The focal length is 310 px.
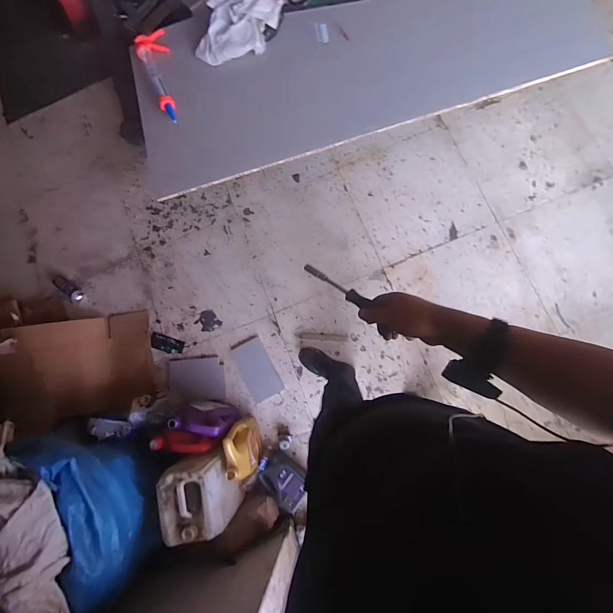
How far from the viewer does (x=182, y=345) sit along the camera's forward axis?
1.503 meters

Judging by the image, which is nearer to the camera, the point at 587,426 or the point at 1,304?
the point at 587,426

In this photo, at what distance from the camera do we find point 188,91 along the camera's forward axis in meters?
1.409

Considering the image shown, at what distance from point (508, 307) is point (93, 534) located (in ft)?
5.466

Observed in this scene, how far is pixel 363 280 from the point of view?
1471 millimetres

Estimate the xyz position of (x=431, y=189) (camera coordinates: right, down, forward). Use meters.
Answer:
(0.601, -0.563, 1.494)

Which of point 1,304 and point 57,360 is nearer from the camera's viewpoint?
point 57,360

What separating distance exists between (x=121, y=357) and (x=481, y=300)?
166.3 centimetres

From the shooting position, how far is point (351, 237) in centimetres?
148.9

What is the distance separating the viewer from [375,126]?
1653 mm

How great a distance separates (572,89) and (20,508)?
2557 mm

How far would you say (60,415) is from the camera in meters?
1.331

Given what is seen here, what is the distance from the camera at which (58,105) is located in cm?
172.4

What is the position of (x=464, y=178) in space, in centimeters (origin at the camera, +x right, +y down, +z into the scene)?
(75.0, -60.3, 147.3)

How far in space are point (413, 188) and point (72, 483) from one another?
1704 mm

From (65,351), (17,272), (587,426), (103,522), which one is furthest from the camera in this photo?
(17,272)

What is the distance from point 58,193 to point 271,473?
1.759 metres

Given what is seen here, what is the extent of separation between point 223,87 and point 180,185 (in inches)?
19.02

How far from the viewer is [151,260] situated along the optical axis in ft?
5.122

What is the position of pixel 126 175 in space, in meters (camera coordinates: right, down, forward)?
(-0.933, -0.681, 1.614)

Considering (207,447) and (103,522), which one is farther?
(207,447)

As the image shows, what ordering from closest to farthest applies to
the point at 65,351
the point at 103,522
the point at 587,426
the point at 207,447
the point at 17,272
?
1. the point at 587,426
2. the point at 103,522
3. the point at 207,447
4. the point at 65,351
5. the point at 17,272

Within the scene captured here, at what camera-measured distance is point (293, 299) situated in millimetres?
1489
